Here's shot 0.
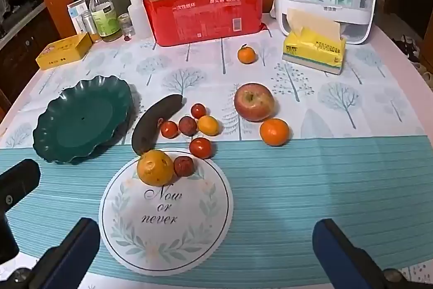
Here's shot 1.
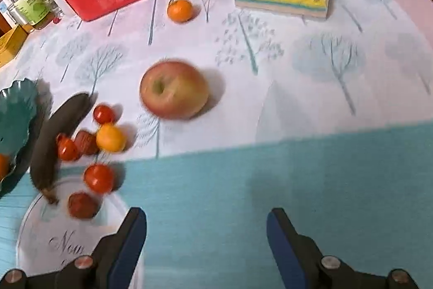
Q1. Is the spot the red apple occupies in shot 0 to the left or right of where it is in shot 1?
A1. right

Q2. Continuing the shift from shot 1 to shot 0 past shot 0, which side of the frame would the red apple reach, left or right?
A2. right

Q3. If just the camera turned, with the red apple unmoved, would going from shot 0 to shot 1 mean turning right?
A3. yes

